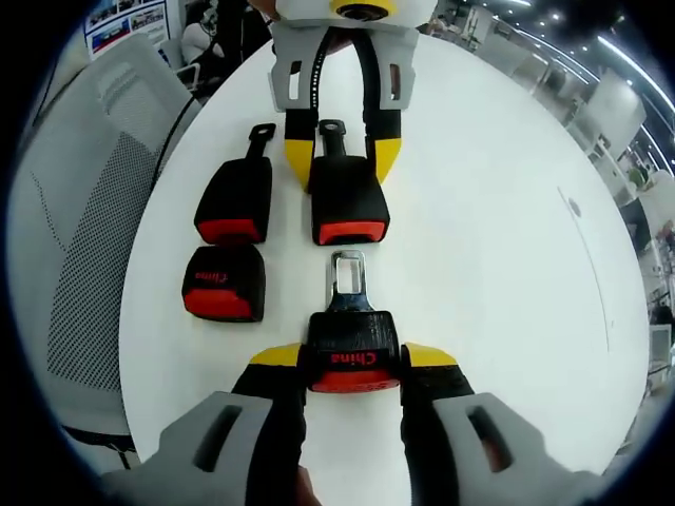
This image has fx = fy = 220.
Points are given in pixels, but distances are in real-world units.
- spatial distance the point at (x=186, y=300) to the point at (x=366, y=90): 18 centimeters
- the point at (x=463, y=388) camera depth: 6 centimeters
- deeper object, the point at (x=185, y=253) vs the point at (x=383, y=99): The point at (x=185, y=253)
